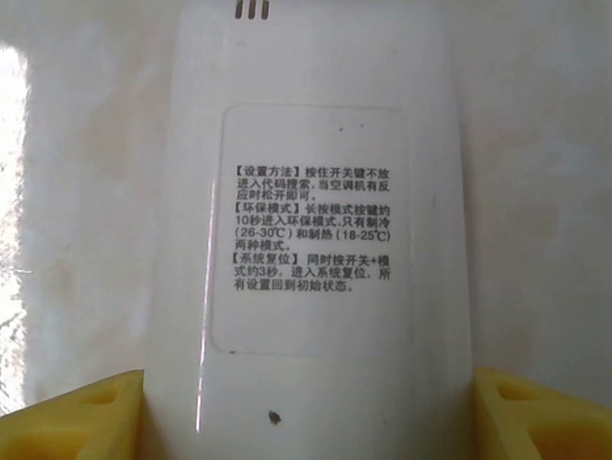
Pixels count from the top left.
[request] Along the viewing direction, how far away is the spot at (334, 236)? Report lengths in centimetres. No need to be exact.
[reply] 8 cm
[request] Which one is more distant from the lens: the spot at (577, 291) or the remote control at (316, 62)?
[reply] the spot at (577, 291)
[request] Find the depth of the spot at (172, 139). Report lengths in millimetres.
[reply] 87 mm
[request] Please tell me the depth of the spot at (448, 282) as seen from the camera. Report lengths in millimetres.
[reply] 83 mm
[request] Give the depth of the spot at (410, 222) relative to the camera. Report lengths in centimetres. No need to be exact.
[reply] 8 cm
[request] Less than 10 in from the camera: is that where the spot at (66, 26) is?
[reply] yes
